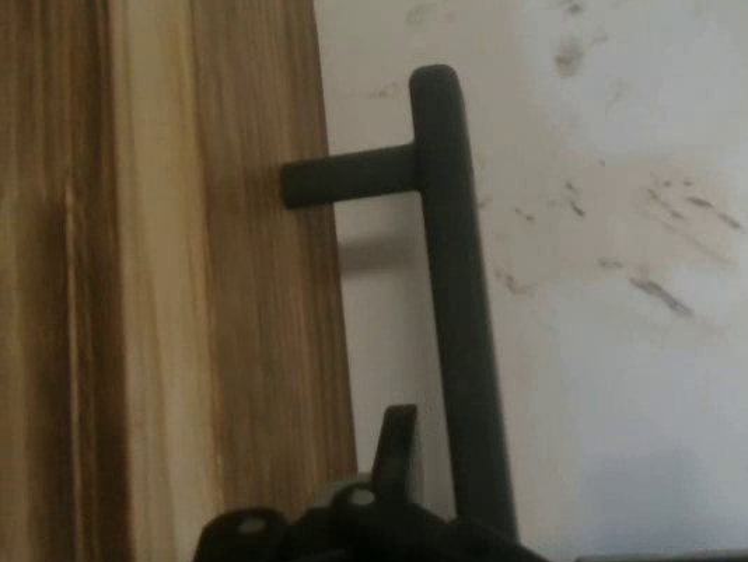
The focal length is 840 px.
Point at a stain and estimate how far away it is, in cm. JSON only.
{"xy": [568, 55], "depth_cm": 30.6}
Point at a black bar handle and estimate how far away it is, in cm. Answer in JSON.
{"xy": [434, 167], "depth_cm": 24.2}
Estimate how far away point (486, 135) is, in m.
0.307
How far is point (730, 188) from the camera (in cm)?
28.8
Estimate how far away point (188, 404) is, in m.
0.181
